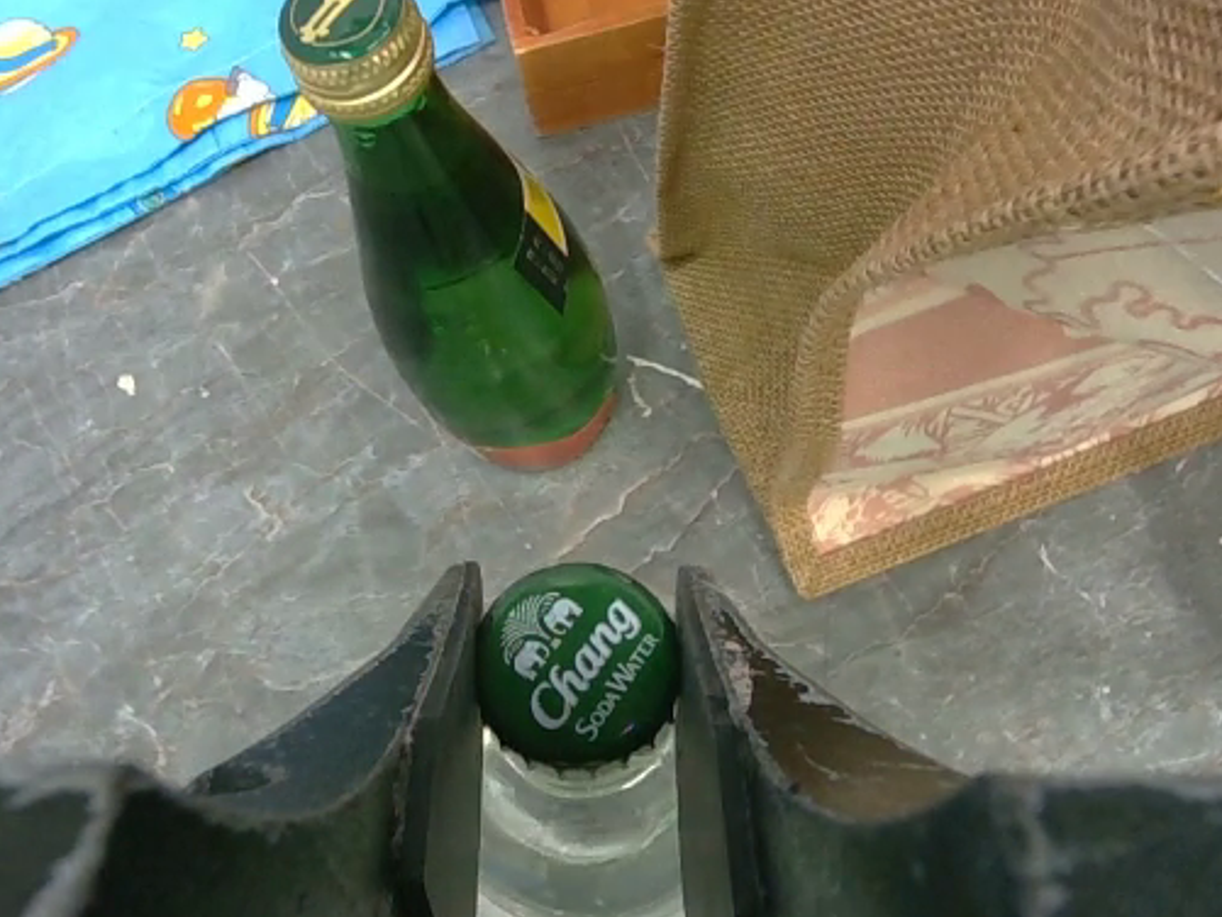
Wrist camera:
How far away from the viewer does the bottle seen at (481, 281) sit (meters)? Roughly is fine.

It's 0.24 meters away.

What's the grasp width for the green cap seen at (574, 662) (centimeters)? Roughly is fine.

2 centimeters wide.

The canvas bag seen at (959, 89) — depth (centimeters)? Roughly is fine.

It's about 19 centimeters away.

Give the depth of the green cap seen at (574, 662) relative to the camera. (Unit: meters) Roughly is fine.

It's about 0.12 meters away.

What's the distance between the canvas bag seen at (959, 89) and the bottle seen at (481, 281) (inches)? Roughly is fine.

It's about 5 inches.

